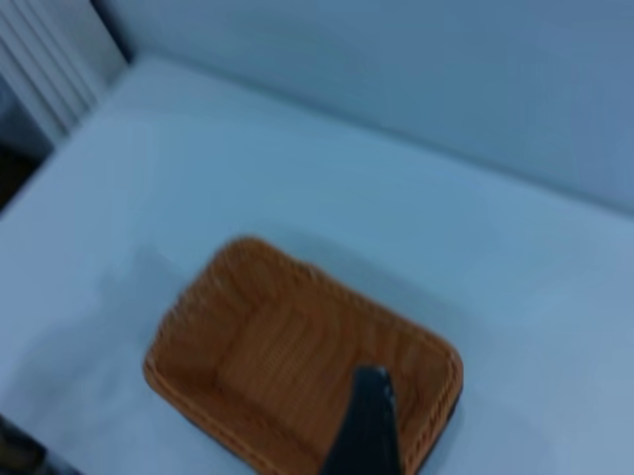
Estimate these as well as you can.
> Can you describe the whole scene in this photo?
A brown woven basket with nothing visible inside sits on a pale, bluish-white surface that meets a plain wall behind it. A dark shape, probably part of the gripper, reaches in from the bottom edge over the basket. A pale ribbed object is at the upper left, and the image is somewhat blurry.
> Which has the larger depth value, point (82, 332) or point (594, 95)?
Point (82, 332)
> Quick one: the brown basket near (267, 355) or the white ribbed panel near (50, 59), which is farther out from the camera?
The white ribbed panel
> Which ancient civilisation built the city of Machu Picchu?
Machu Picchu was built by the Inca.
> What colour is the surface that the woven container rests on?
It is a pale bluish white.
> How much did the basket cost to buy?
The photo doesn't show the basket's price, so I can't tell.
